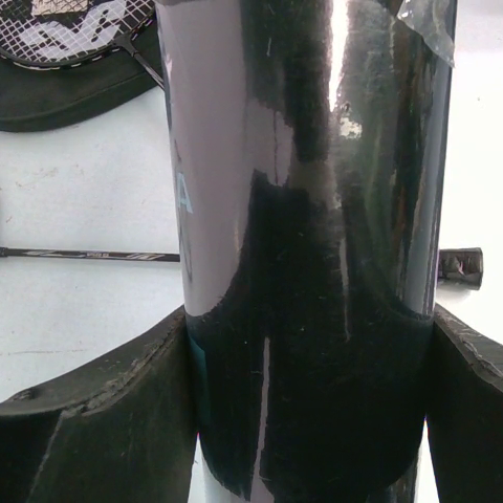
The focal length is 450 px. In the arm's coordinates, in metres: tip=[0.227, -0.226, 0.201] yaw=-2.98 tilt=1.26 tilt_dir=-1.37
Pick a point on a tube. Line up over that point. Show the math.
Tube: at (302, 157)
Where the gripper would land: (314, 306)
Error right in the picture ≈ 0.007 m (measured parallel to the ground, though from here the point appears left of the landing spot)
Error up in the picture ≈ 0.008 m
Picture right, in the arm's axes = (cos(yaw), sin(yaw)) = (cos(-2.98), sin(-2.98)) = (-0.987, -0.161)
Picture up, in the arm's axes = (-sin(yaw), cos(yaw)) = (0.161, -0.987)
Move = error right × picture right + error up × picture up = 0.007 × (-0.987, -0.161) + 0.008 × (0.161, -0.987) = (-0.006, -0.009) m
Target = tip + move = (0.227, -0.226) + (-0.006, -0.009) = (0.221, -0.235) m
Length of the move = √((-0.006)² + (-0.009)²) = 0.011 m
Already lined up (within 0.02 m)? 0.011 < 0.02, so yes
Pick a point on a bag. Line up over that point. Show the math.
Bag: at (30, 100)
Where the gripper would land: (314, 306)
Error right in the picture ≈ -0.289 m
Error up in the picture ≈ 0.250 m
Picture right, in the arm's axes = (cos(yaw), sin(yaw)) = (cos(-2.98), sin(-2.98)) = (-0.987, -0.161)
Picture up, in the arm's axes = (-sin(yaw), cos(yaw)) = (0.161, -0.987)
Move = error right × picture right + error up × picture up = -0.289 × (-0.987, -0.161) + 0.250 × (0.161, -0.987) = (0.325, -0.200) m
Target = tip + move = (0.227, -0.226) + (0.325, -0.200) = (0.552, -0.426) m
Length of the move = √(0.325² + (-0.200)²) = 0.382 m
Already lined up (within 0.02 m)? 0.382 ≥ 0.02, so no
